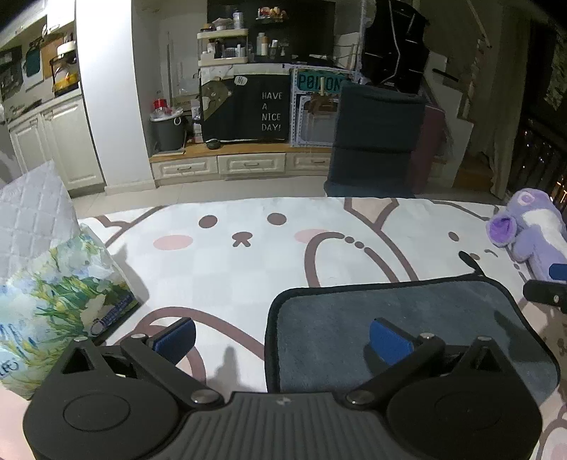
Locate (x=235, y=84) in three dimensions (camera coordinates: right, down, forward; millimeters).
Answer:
(-307, -1131, 1425)

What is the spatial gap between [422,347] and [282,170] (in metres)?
1.864

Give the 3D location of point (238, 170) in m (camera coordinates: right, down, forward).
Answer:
(-0.311, -0.626, 1.783)

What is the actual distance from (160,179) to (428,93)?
2.080 m

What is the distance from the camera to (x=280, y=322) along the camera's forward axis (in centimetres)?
21.2

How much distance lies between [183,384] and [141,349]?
28mm

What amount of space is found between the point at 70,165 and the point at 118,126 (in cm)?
59.6

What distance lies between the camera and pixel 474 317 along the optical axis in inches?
8.68

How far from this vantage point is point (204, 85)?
1.402m

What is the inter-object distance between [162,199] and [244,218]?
1590mm

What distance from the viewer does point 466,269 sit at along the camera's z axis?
281mm

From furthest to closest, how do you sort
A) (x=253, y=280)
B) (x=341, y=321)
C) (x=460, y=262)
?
1. (x=460, y=262)
2. (x=253, y=280)
3. (x=341, y=321)

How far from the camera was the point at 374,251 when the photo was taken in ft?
0.968

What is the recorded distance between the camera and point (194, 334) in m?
0.136

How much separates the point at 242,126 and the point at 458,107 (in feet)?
5.542

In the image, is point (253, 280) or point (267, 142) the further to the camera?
point (267, 142)

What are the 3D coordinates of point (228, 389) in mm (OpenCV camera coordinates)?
(-42, 100, 182)

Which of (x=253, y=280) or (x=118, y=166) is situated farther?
(x=118, y=166)

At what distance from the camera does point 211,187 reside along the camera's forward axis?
176.6 centimetres

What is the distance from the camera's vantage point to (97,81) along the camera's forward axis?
43.64 inches

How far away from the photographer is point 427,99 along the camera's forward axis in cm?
145.8

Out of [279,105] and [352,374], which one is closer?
[352,374]

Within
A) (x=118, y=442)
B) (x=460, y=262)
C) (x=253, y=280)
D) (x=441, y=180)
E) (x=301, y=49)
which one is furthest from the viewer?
(x=441, y=180)
